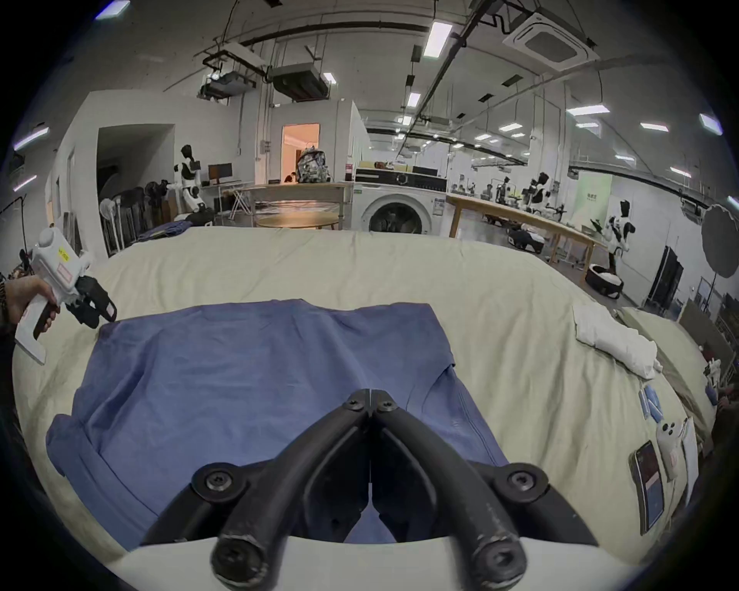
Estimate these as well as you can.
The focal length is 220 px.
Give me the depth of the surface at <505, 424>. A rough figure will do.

20 cm

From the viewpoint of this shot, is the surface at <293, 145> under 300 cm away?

no

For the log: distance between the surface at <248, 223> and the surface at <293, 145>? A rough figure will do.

385 cm

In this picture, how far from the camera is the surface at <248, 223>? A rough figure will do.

355 cm

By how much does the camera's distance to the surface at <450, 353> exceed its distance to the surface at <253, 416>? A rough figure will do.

9 cm

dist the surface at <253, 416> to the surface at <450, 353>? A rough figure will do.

26 cm

